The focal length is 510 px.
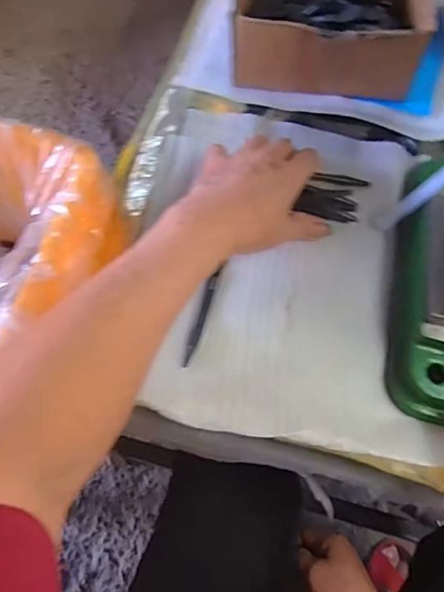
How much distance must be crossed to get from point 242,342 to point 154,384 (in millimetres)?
68

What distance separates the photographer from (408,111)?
44.9 cm

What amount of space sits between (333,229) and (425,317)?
102mm

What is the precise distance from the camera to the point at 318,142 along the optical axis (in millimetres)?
442

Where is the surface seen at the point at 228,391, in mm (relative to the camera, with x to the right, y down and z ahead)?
(4, 64, 338)

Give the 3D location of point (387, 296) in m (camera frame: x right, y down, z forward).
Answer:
(0.124, 0.000, 0.386)

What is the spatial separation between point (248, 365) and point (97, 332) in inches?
5.02

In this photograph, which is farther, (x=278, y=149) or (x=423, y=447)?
(x=278, y=149)

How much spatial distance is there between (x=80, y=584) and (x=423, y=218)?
0.70 m

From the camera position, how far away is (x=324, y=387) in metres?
0.34

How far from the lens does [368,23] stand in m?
0.45

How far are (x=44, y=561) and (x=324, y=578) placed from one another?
12.19 inches

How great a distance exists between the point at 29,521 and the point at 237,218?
0.21m

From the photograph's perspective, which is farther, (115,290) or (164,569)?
(164,569)

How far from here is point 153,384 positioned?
333mm

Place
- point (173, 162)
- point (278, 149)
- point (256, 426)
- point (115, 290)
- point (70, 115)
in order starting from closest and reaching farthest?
point (115, 290)
point (256, 426)
point (278, 149)
point (173, 162)
point (70, 115)

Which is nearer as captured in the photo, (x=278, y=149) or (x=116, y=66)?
(x=278, y=149)

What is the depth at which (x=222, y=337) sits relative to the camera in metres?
0.36

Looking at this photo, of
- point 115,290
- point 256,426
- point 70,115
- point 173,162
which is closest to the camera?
point 115,290

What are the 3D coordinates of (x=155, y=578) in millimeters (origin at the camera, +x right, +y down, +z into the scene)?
(-58, 248, 444)

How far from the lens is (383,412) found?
346 mm

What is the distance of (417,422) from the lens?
13.52 inches

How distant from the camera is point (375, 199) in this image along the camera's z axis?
0.42m
